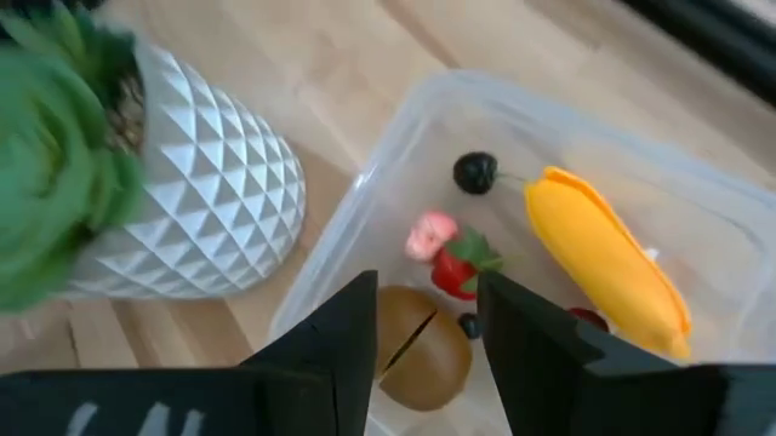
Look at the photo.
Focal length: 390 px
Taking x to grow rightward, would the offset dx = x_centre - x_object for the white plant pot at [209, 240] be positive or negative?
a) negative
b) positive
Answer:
b
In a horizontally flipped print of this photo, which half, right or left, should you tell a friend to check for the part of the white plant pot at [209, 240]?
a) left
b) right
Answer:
b
